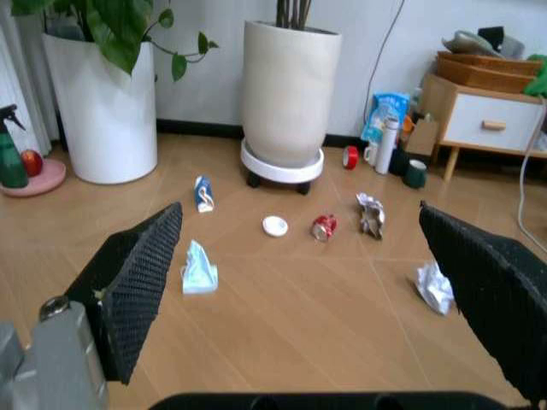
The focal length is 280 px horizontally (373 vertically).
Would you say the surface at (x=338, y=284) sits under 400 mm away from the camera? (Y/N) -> N
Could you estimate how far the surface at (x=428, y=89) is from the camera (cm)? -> 154.1 cm
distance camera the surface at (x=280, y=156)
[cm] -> 114.6 cm
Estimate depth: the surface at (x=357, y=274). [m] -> 0.908 m
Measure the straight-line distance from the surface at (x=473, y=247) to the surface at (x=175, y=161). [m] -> 1.378 m
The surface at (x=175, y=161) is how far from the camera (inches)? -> 52.9 in
